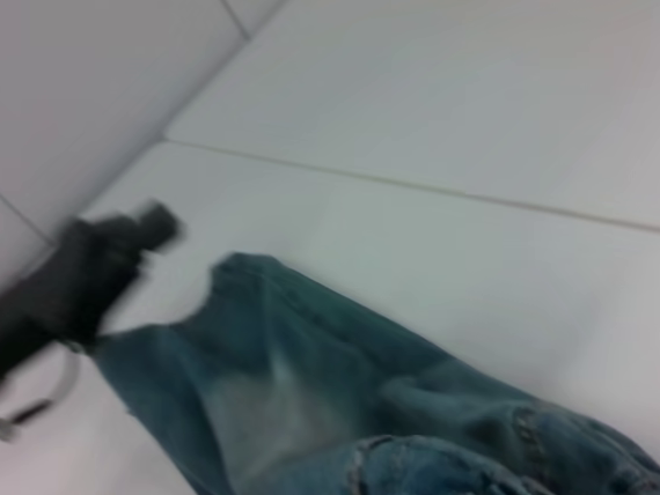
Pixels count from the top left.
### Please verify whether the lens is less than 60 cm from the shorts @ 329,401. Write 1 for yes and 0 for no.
1

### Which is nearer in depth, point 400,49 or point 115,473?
point 115,473

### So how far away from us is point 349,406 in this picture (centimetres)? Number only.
45.2

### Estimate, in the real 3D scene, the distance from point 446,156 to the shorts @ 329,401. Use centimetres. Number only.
24.2

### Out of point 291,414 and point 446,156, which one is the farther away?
point 446,156

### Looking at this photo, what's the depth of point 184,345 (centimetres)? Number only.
57.1

